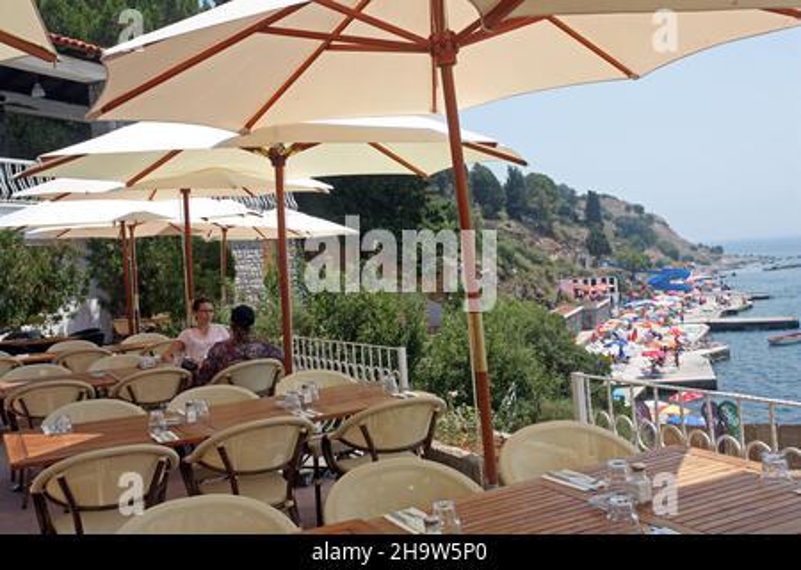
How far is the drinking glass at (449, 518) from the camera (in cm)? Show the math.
Opposite edges: (442, 500), (453, 533)
Real span: about 8.9 cm
Apparent span = sqrt((453 - 442)^2 + (533 - 500)^2) = 35 px
Focal length: about 750 px
Depth = focal length * real span / apparent span = 750 * 8.9 / 35 = 190.7 cm
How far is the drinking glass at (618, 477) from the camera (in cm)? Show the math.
Opposite edges: (617, 458), (617, 491)
Real span: about 9.7 cm
Apparent span = 491 - 458 = 33 px
Depth = focal length * real span / apparent span = 750 * 9.7 / 33 = 220.5 cm
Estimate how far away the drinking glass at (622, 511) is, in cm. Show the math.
Opposite edges: (607, 515), (638, 515)
Real span: about 8.2 cm
Apparent span = 638 - 607 = 31 px
Depth = focal length * real span / apparent span = 750 * 8.2 / 31 = 198.4 cm
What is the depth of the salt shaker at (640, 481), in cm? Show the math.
Opposite edges: (636, 462), (642, 504)
Real span: about 12.2 cm
Apparent span = sqrt((642 - 636)^2 + (504 - 462)^2) = 42 px
Depth = focal length * real span / apparent span = 750 * 12.2 / 42 = 217.9 cm
